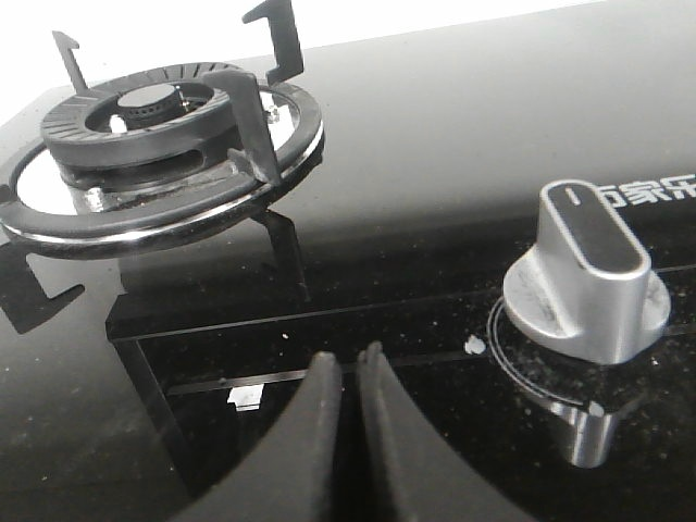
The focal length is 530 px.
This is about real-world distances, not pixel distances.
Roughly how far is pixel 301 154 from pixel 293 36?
10.9cm

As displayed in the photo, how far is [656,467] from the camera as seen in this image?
12.9 centimetres

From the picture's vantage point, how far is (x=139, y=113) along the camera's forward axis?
30.2 centimetres

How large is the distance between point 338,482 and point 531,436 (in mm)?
63

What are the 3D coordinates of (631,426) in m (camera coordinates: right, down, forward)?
(0.073, 0.048, 0.139)

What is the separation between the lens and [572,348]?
14.5 centimetres

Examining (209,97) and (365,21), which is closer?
(209,97)

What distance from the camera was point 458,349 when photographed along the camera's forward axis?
0.552 feet

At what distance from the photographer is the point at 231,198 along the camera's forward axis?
0.838 ft

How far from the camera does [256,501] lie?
65mm

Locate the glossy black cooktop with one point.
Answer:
[435,218]

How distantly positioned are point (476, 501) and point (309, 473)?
22 millimetres

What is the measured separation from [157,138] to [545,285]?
0.659ft

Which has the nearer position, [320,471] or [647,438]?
[320,471]

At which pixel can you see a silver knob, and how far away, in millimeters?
[582,277], 134 millimeters

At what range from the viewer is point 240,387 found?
0.17 metres

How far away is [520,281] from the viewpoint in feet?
0.54

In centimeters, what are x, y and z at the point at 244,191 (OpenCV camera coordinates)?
(-5.0, -2.3, 25.9)
